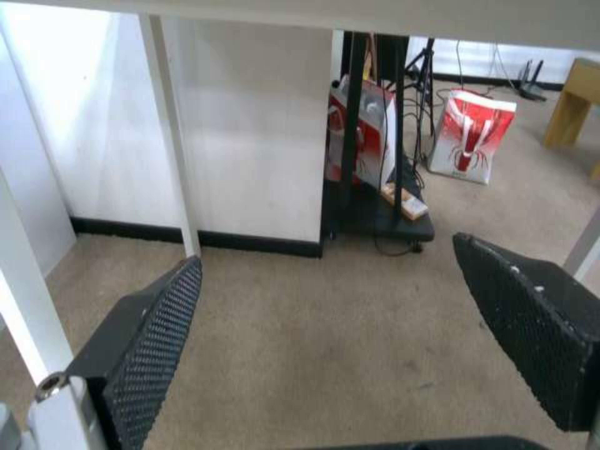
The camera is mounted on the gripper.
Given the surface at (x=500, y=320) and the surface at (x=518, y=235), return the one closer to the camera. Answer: The surface at (x=500, y=320).
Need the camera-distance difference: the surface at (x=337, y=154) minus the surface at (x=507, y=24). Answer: ~926 mm.
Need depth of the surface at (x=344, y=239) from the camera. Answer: ~1167 mm.
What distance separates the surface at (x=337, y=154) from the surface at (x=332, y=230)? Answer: ~233 mm.
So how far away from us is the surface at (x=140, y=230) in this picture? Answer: ~1092 mm.
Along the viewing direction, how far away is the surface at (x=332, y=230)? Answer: ~1103 mm.
